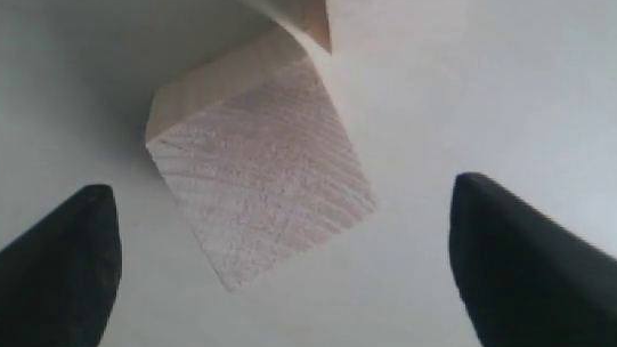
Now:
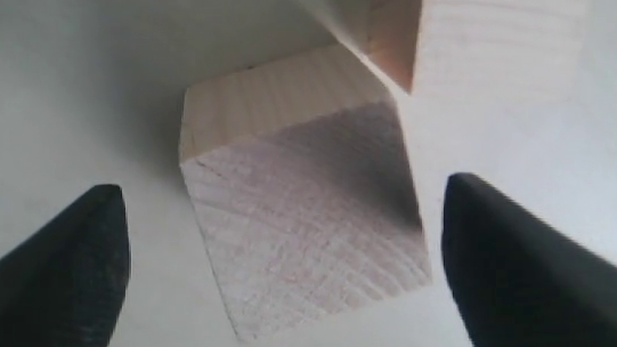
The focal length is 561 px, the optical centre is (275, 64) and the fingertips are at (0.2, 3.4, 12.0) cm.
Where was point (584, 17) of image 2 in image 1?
out of view
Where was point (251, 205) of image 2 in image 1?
[212, 169]
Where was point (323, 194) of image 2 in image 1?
[270, 149]
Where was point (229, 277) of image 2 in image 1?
[207, 235]
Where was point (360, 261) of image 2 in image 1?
[314, 201]
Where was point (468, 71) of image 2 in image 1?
[375, 25]
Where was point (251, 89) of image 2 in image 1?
[203, 77]
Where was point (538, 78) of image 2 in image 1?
[437, 19]
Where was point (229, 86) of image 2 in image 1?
[187, 78]
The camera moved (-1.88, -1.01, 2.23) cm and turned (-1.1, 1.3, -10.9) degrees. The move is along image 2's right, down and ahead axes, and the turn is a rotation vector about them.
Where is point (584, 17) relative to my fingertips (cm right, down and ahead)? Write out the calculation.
Same point in image 1: out of view, so can't triangulate
Depth by eye ≈ 12.8 cm
Right of the camera = (x - centre x) × depth / focal length = (584 - 275) × 12.8 / 561 = 7.1 cm
Down from the camera = (y - centre y) × depth / focal length = (17 - 64) × 12.8 / 561 = -1.1 cm
From the fingertips = (right, down, depth) - fingertips = (7.1, -1.1, 12.8) - (0.2, 3.4, 12.0) = (6.9, -4.5, 0.8) cm
Would closing now pinch that exact spot? no
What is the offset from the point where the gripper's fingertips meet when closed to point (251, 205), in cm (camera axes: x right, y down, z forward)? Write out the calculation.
Same point in image 1: (212, 169)
Lens distortion: small
Corrected for the turn = (212, 169) rotated by (1.1, -1.3, 10.9) degrees = (182, 143)
Shift in x = 182 - 251 = -69 px
Pixels from centre = 182 - 275 = -93 px
Depth = (focal length × move right - pixels from centre × move ahead) / shift = (561 × (-1.88) - (-93) × 2.23) / (-69) = (-1054.68 - (-207.39)) / (-69) = -847.29 / (-69) = 12.3 cm
Right of the camera = (x - centre x) × depth / focal length = (251 - 275) × 12.3 / 561 = -0.5 cm
Down from the camera = (y - centre y) × depth / focal length = (205 - 64) × 12.3 / 561 = 3.1 cm
From the fingertips = (right, down, depth) - fingertips = (-0.5, 3.1, 12.3) - (0.2, 3.4, 12.0) = (-0.7, -0.3, 0.3) cm
Would closing now pinch that exact spot? yes
